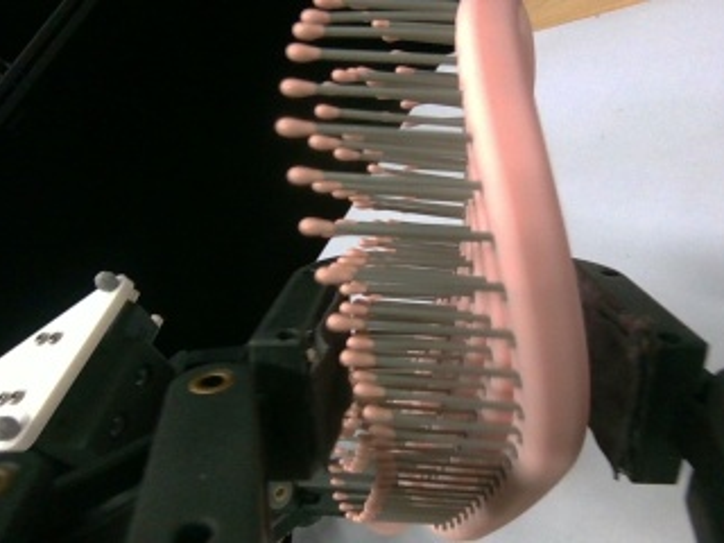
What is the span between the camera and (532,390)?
5.8 centimetres

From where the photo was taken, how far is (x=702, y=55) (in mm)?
294

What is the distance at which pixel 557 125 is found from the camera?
360 mm

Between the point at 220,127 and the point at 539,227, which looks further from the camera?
the point at 220,127

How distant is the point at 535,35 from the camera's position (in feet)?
1.464

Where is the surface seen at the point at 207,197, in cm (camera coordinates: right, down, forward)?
(-31.9, -15.3, 105.4)

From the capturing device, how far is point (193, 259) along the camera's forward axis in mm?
1057

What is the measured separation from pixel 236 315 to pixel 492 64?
111.4cm

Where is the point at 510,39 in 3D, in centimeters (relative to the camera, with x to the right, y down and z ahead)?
(1.9, -2.9, 6.0)

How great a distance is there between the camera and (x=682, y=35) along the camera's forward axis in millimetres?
315

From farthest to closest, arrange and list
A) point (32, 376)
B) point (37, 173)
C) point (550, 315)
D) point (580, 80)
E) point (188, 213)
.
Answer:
point (188, 213)
point (37, 173)
point (580, 80)
point (32, 376)
point (550, 315)

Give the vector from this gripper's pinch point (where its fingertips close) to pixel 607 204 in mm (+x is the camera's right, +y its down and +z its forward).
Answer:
(132, -47, 178)

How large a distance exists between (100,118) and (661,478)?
3.465ft

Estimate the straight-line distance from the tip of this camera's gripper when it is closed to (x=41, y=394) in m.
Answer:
0.120

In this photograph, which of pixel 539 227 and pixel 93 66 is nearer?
pixel 539 227

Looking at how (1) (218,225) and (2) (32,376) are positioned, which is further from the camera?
(1) (218,225)

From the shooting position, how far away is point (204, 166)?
104.2cm

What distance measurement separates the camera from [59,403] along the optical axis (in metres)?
0.154

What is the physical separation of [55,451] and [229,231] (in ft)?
3.166

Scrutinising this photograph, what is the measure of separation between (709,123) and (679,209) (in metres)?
0.060

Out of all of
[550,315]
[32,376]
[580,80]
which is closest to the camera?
[550,315]

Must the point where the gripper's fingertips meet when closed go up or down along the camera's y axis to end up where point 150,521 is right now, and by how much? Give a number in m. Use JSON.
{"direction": "down", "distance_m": 0.017}

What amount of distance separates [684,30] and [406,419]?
1.218 feet

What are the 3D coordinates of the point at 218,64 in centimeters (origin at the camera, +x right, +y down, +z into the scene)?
(-29.1, -42.5, 103.3)

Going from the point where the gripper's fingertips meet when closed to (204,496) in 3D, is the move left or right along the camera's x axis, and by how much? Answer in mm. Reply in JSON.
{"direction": "left", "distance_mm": 34}

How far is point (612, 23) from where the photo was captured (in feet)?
1.227

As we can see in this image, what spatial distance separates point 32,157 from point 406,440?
1.025 metres
